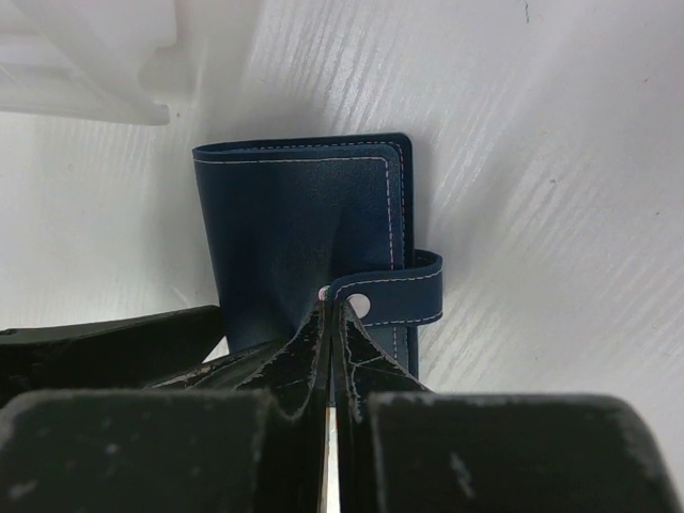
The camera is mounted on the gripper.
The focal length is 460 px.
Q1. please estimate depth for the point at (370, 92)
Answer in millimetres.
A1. 153 millimetres.

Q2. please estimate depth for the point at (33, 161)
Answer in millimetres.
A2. 199 millimetres.

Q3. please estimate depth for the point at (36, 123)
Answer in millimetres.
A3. 192 millimetres.

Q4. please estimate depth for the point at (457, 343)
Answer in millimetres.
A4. 177 millimetres.

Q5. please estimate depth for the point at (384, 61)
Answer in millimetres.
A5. 149 millimetres.

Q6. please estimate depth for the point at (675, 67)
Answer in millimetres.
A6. 130 millimetres.

